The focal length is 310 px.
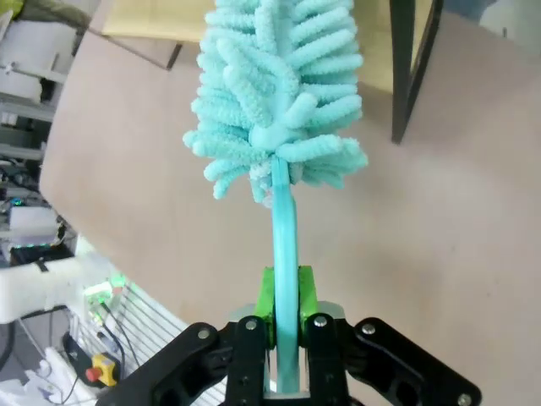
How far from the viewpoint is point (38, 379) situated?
26.46 inches

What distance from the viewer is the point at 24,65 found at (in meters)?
1.203

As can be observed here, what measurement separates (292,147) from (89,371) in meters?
0.895

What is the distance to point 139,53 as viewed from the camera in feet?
1.649

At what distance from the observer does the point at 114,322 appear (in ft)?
2.309

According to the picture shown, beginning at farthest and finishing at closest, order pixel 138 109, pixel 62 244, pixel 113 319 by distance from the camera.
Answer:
pixel 62 244 > pixel 113 319 > pixel 138 109

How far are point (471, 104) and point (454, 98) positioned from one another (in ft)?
0.074

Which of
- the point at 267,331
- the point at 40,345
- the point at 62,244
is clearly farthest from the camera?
the point at 40,345

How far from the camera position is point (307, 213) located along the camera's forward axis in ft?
1.246

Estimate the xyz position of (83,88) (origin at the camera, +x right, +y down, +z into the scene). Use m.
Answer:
(-0.440, -0.281, 0.582)

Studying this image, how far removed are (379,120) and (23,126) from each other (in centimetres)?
256.7

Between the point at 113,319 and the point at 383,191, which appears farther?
the point at 113,319

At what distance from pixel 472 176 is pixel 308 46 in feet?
0.930

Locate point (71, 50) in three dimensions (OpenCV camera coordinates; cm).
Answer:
(-175.0, -138.7, 201.1)

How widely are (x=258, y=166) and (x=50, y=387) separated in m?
1.076

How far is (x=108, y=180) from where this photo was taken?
0.531m

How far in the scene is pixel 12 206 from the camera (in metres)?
1.506

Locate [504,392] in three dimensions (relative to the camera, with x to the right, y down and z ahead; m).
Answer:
(0.312, 0.246, 0.262)

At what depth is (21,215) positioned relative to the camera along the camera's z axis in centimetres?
154.9

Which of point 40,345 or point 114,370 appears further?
point 40,345

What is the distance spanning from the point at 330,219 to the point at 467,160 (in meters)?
0.185

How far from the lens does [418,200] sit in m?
0.326

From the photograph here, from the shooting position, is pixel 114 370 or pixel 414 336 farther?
pixel 114 370
